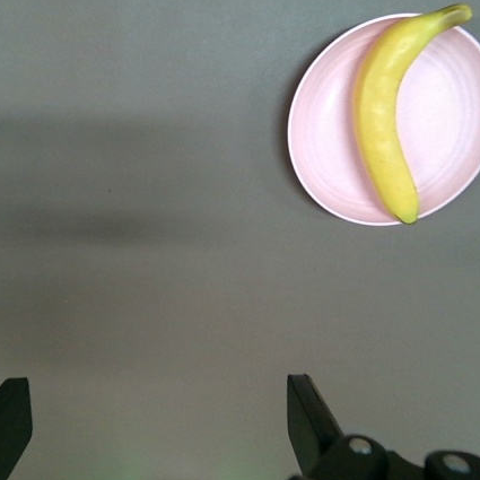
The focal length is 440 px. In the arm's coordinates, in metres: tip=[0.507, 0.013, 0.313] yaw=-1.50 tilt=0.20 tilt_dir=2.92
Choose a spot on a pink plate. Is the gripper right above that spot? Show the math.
Pink plate: pixel (455, 121)
Where the gripper would land: (191, 190)
Gap right in the image ≈ 0.255 m
Gap up in the image ≈ 0.070 m
Image right, in the arm's axes = (cos(yaw), sin(yaw)) = (cos(-1.50), sin(-1.50)) = (0.071, -0.997)
Image up, in the arm's axes = (-sin(yaw), cos(yaw)) = (0.997, 0.071)
Move = gap right · image right + gap up · image up = 0.255 · (0.071, -0.997) + 0.070 · (0.997, 0.071) = (0.088, -0.249) m
Target = tip + move = (0.507, 0.013) + (0.088, -0.249) = (0.595, -0.236) m
Length of the move = √(0.088² + (-0.249)²) = 0.264 m
Lined up (within 0.02 m)? 0.264 ≥ 0.02, so no
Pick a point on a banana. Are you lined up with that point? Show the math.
Banana: pixel (384, 110)
Where the gripper would land: (191, 190)
Gap right in the image ≈ 0.174 m
Gap up in the image ≈ 0.083 m
Image right, in the arm's axes = (cos(yaw), sin(yaw)) = (cos(-1.50), sin(-1.50)) = (0.071, -0.997)
Image up, in the arm's axes = (-sin(yaw), cos(yaw)) = (0.997, 0.071)
Move = gap right · image right + gap up · image up = 0.174 · (0.071, -0.997) + 0.083 · (0.997, 0.071) = (0.095, -0.168) m
Target = tip + move = (0.507, 0.013) + (0.095, -0.168) = (0.602, -0.155) m
Length of the move = √(0.095² + (-0.168)²) = 0.193 m
Lined up (within 0.02 m)? 0.193 ≥ 0.02, so no
